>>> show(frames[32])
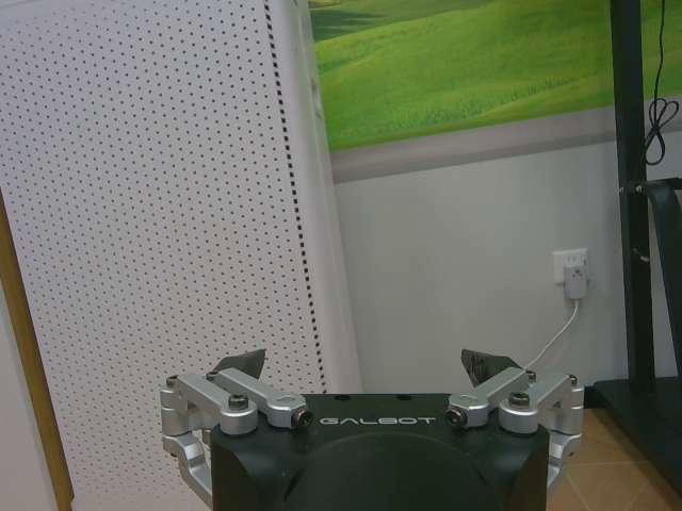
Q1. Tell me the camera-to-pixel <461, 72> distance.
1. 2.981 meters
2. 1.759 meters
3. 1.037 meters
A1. 3. 1.037 meters

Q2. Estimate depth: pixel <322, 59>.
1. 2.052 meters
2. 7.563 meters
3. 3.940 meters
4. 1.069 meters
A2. 4. 1.069 meters

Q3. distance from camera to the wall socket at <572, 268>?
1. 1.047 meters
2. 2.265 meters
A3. 1. 1.047 meters

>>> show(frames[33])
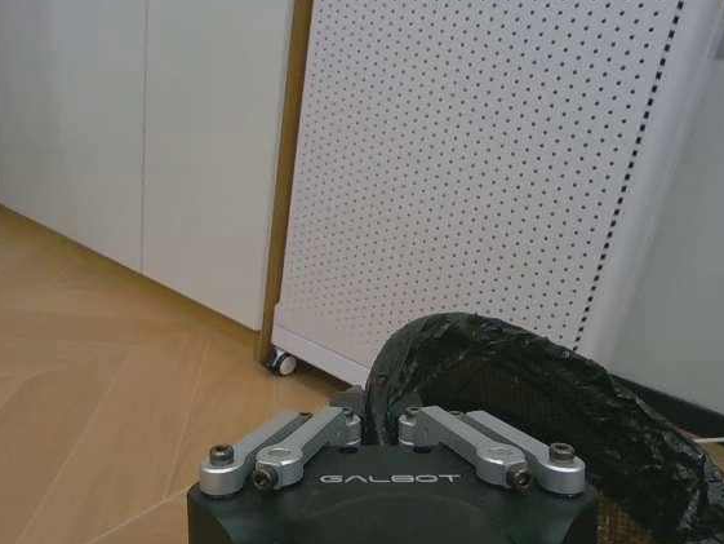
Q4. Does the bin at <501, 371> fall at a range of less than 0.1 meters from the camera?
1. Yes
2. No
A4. 2. No

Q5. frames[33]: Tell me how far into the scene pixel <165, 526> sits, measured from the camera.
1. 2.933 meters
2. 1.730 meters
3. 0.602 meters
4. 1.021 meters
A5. 3. 0.602 meters

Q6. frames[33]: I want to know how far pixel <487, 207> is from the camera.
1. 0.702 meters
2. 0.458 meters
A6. 1. 0.702 meters

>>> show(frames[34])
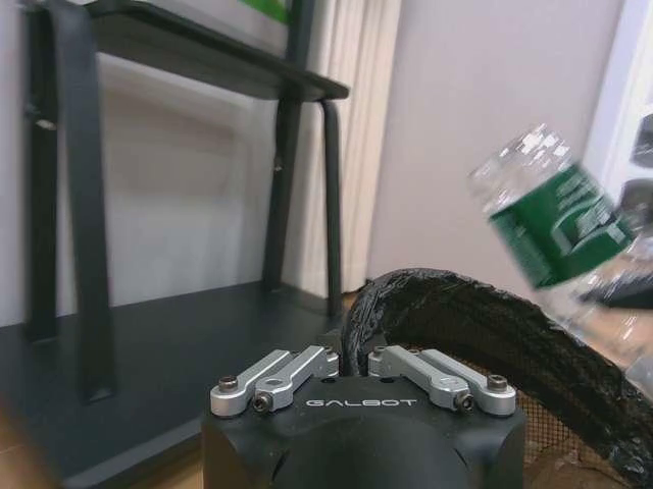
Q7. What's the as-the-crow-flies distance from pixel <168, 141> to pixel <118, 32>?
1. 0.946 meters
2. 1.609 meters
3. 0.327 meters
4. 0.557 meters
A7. 3. 0.327 meters

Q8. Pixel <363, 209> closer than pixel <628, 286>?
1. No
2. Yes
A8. 1. No

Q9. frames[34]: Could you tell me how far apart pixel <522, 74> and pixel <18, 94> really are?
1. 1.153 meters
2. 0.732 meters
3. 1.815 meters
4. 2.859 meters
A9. 1. 1.153 meters

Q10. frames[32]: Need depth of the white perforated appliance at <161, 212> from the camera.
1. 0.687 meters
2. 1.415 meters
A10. 1. 0.687 meters

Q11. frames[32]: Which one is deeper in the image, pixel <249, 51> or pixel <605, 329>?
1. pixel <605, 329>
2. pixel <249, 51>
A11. 1. pixel <605, 329>

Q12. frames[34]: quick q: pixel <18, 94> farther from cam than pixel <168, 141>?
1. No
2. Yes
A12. 1. No

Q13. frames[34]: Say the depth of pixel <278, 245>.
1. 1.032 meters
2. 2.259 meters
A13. 1. 1.032 meters

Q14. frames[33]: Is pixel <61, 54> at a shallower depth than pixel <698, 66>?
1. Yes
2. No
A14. 2. No

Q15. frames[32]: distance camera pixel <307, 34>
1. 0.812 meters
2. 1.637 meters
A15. 1. 0.812 meters

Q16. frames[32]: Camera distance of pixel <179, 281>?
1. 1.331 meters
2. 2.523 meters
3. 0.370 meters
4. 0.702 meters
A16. 4. 0.702 meters

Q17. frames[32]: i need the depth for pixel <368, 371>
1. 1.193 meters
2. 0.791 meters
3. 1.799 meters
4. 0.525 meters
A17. 1. 1.193 meters

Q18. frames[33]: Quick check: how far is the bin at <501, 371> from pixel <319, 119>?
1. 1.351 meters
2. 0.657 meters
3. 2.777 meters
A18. 2. 0.657 meters

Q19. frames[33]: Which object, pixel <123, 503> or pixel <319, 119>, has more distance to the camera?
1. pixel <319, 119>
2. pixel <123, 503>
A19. 1. pixel <319, 119>

